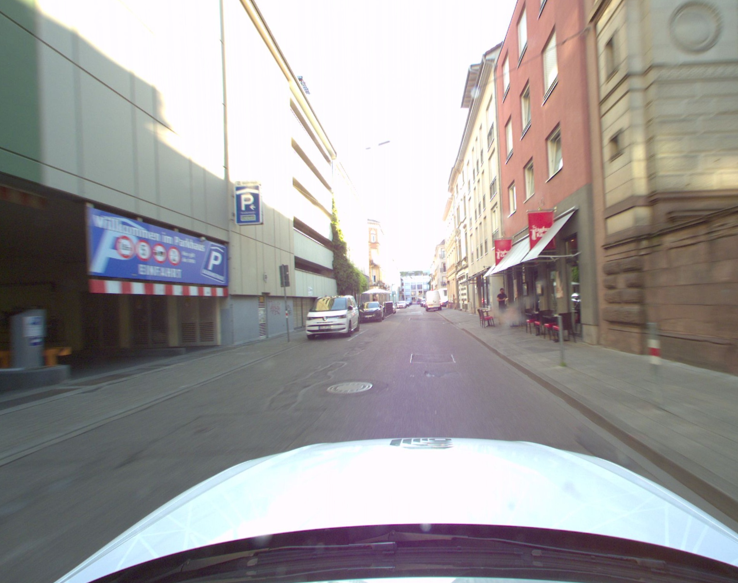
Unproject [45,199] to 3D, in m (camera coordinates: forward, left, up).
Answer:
(8.80, 6.67, 1.89)

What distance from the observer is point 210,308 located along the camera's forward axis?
15329 millimetres

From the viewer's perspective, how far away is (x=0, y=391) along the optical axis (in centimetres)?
834

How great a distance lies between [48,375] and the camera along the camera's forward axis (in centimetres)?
869

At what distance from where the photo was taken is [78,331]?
52.4ft

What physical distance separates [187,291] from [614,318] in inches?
483

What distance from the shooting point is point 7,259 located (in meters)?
16.4

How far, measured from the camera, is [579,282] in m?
9.72

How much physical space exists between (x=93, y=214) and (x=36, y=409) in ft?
19.9

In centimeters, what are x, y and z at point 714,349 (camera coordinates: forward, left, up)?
(525, -545, -90)

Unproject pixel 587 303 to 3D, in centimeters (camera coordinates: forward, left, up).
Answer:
(931, -584, -31)

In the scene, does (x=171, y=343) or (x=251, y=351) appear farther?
(x=171, y=343)

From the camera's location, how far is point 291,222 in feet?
73.2

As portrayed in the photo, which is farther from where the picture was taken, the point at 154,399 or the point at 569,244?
the point at 569,244

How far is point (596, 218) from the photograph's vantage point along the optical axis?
29.4 ft

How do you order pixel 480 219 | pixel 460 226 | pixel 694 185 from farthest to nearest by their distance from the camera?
1. pixel 460 226
2. pixel 480 219
3. pixel 694 185

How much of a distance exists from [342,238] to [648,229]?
1107 inches

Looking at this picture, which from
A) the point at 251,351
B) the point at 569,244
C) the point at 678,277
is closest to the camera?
the point at 678,277

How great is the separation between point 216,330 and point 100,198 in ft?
22.1

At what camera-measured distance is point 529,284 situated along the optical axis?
14.6 metres

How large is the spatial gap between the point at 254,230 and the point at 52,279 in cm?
751

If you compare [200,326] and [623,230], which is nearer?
[623,230]

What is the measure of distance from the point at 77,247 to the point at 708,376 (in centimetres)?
1754
